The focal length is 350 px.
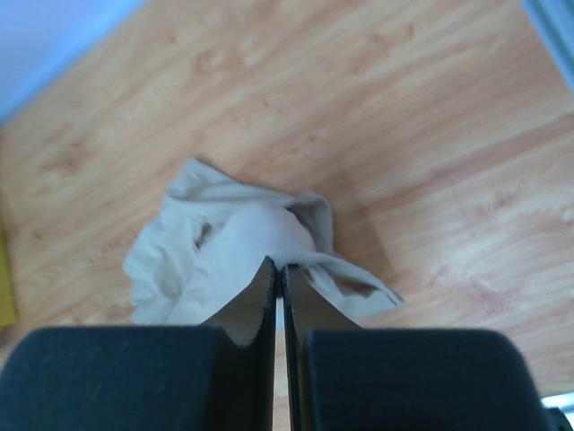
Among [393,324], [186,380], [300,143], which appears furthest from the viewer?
[300,143]

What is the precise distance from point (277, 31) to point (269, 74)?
57 mm

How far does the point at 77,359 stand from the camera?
3.2cm

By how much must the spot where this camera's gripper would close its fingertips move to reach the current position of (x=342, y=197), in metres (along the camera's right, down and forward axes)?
(0.075, -0.041, 0.286)

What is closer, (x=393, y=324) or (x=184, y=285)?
(x=393, y=324)

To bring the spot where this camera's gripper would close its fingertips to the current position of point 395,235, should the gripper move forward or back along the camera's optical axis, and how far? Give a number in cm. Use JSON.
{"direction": "forward", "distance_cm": 26.4}

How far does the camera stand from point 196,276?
1.558 ft

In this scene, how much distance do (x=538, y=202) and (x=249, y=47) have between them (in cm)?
40.1

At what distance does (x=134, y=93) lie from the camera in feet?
1.823

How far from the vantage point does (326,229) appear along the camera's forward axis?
0.425m

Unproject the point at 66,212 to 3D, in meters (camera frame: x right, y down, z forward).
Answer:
(-0.387, -0.003, 0.616)

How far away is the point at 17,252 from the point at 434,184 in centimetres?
75.0

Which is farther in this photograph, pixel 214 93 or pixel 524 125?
pixel 214 93

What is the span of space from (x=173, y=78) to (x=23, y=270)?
478 mm

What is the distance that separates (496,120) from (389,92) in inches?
4.71

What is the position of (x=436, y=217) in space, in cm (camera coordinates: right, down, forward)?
(17.5, 0.4, 39.6)

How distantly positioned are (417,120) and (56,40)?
1.965ft

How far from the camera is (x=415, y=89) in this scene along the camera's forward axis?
0.402 meters

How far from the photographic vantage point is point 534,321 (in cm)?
36.2

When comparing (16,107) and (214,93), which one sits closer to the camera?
(214,93)

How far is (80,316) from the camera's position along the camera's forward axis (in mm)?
607

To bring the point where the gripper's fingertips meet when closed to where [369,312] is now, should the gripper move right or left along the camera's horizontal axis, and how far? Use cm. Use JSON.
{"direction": "right", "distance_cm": 10.2}

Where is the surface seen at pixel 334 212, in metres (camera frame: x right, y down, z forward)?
(0.065, -0.002, 0.439)

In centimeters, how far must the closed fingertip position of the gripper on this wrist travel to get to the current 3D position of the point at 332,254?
28.5

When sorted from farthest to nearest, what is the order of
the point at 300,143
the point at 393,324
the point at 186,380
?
the point at 300,143
the point at 393,324
the point at 186,380

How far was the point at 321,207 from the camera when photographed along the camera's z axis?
430mm

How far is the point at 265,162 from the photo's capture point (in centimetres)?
47.3
